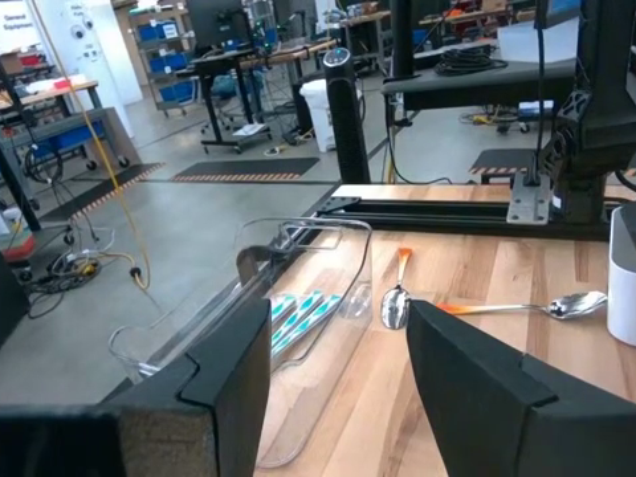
Is the spoon seen at x=396, y=298 inside 70 cm of the manipulator's finger tips? -> Yes.
